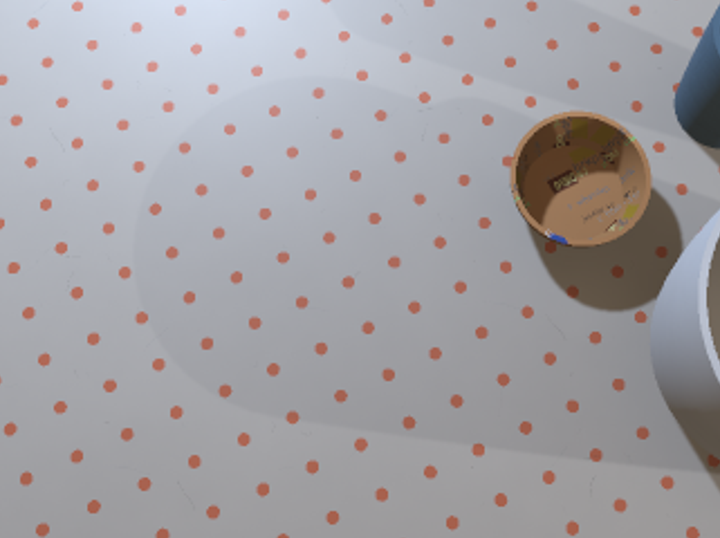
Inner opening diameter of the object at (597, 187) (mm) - 67 mm
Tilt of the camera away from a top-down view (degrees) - 13°
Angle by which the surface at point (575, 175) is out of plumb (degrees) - 90°
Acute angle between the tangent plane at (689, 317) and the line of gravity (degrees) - 0°
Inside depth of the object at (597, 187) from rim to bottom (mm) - 27 mm
